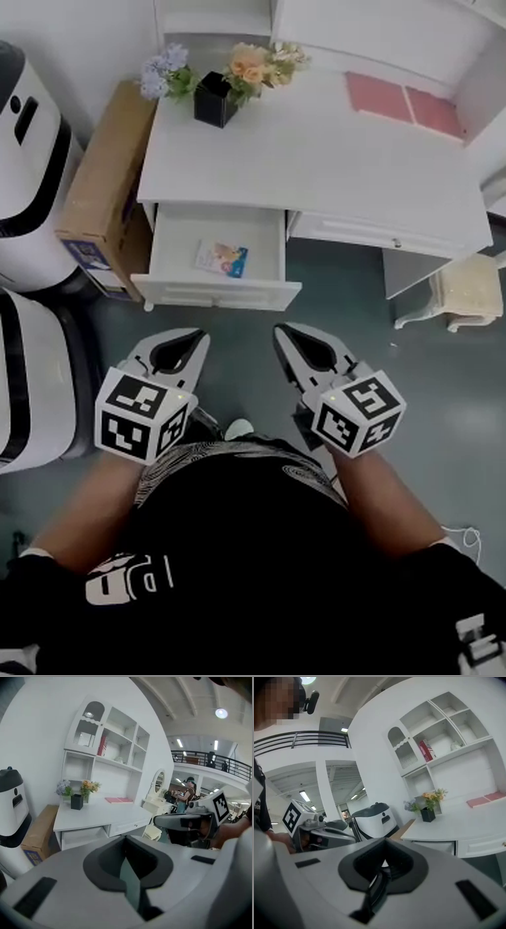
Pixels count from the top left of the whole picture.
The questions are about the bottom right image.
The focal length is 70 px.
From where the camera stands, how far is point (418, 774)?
0.822 m

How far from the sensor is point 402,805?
1139mm

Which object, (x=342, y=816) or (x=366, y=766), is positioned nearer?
(x=366, y=766)

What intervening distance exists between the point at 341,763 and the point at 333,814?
130.4 cm

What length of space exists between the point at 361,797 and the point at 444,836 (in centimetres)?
560.5

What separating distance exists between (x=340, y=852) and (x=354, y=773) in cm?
324.0

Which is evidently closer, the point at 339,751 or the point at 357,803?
the point at 339,751

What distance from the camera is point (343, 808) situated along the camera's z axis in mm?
6705

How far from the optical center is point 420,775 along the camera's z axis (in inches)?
32.91

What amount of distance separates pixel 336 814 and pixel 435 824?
148.6 centimetres

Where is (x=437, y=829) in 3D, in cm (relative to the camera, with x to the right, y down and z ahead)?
(40.3, 19.0, 42.1)

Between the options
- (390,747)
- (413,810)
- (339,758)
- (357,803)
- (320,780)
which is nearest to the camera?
(413,810)

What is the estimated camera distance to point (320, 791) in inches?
46.91

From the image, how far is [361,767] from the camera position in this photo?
1.728 meters

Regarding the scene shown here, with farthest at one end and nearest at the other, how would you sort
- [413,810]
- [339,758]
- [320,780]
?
[339,758] > [320,780] > [413,810]

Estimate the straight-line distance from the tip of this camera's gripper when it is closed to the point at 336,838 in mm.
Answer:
103

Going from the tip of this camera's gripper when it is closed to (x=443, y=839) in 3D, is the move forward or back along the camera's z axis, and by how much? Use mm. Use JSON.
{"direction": "forward", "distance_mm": 204}

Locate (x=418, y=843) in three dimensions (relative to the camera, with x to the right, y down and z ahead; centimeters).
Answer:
(32.6, 35.3, 53.9)

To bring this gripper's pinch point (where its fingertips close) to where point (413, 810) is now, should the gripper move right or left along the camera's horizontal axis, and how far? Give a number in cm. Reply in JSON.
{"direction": "right", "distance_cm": 30.4}

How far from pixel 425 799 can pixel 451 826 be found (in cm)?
28.8

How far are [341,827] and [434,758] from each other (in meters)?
1.134

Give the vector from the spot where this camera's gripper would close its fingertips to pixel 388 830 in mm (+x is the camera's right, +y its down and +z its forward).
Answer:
(99, 312, 843)

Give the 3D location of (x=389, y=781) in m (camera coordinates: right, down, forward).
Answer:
(0.157, -0.361, 1.211)

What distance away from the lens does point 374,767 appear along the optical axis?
4.554ft

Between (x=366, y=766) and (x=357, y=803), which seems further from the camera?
(x=357, y=803)

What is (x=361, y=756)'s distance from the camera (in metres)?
1.602

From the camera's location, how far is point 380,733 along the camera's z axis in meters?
1.038
